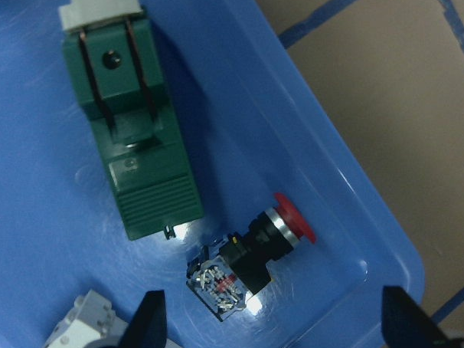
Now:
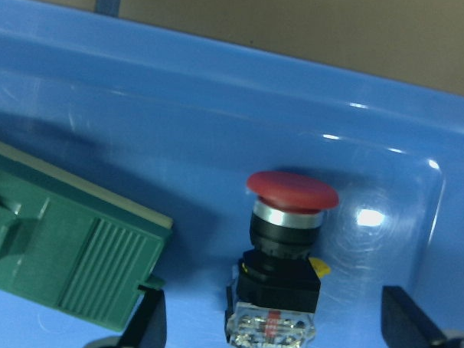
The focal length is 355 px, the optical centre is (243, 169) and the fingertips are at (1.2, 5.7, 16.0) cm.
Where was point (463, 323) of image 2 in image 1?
out of view
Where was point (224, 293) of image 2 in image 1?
[200, 248]
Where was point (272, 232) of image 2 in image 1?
[271, 230]
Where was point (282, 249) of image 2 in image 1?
[267, 245]
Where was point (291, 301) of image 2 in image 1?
[247, 278]
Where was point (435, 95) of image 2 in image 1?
[395, 222]
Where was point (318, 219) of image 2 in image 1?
[296, 243]
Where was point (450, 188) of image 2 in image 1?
[365, 287]
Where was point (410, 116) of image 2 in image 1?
[379, 227]
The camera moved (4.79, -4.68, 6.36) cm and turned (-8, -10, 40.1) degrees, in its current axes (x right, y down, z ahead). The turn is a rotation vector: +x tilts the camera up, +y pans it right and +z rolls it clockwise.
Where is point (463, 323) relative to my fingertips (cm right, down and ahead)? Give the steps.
Match in image 1: out of view, so can't triangulate
Estimated depth ≈ 16.2 cm
Right of the camera = (x - centre x) · depth / focal length = (463 - 243) · 16.2 / 355 = 10.0 cm
Down from the camera = (y - centre y) · depth / focal length = (323 - 169) · 16.2 / 355 = 7.0 cm
From the fingertips = (right, down, depth) - fingertips = (10.0, 7.0, 16.2) - (1.2, 5.7, 16.0) = (8.8, 1.3, 0.2) cm
Between the fingers? no
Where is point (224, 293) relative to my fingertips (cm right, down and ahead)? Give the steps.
Match in image 1: (200, 248)
Lens distortion: small
With the camera's turn undone = (200, 248) rotated by (8, 10, -40.1) degrees = (301, 189)
Parallax in y = 189 - 293 = -104 px
Pixels from centre = 189 - 169 = 20 px
Depth = (focal length · move down - pixels from centre · move ahead) / parallax = (355 · (-4.68) - 20 · 6.36) / (-104) = (-1661.4 - 127.2) / (-104) = -1788.6 / (-104) = 17.2 cm
Right of the camera = (x - centre x) · depth / focal length = (224 - 243) · 17.2 / 355 = -0.9 cm
Down from the camera = (y - centre y) · depth / focal length = (293 - 169) · 17.2 / 355 = 6.0 cm
From the fingertips = (right, down, depth) - fingertips = (-0.9, 6.0, 17.2) - (1.2, 5.7, 16.0) = (-2.1, 0.3, 1.2) cm
Between the fingers? maybe
